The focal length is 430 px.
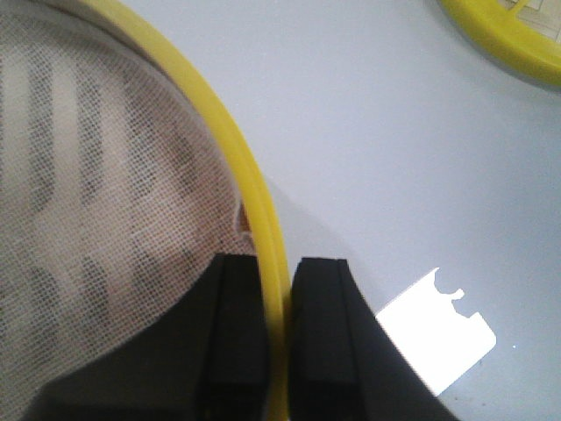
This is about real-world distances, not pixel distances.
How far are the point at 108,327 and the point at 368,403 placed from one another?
0.327 feet

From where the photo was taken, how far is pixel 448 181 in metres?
0.250

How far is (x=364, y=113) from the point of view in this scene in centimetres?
25.4

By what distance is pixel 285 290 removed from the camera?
0.099 metres

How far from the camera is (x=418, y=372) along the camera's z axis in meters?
0.229

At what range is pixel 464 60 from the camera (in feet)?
0.876

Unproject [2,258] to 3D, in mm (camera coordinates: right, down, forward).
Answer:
(-92, 22, 143)

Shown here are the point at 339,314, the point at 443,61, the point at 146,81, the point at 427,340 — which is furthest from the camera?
the point at 443,61

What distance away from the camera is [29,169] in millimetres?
144

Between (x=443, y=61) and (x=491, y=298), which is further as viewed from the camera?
(x=443, y=61)

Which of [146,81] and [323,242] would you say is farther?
[323,242]

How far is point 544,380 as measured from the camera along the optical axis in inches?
9.15

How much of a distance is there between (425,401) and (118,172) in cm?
11.4

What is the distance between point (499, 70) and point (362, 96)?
0.089 metres

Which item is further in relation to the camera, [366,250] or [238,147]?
[366,250]

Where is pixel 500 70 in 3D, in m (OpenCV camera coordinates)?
(0.135, -0.074, 0.268)

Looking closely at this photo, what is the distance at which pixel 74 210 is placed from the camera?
0.143 metres

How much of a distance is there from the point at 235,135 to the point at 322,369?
2.21 inches

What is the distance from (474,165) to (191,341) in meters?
0.223

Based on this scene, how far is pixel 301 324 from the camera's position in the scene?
0.087 m

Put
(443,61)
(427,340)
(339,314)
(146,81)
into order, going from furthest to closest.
(443,61) > (427,340) > (146,81) > (339,314)

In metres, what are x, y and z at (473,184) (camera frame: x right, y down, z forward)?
(0.112, -0.004, 0.251)

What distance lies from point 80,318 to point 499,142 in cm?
23.8
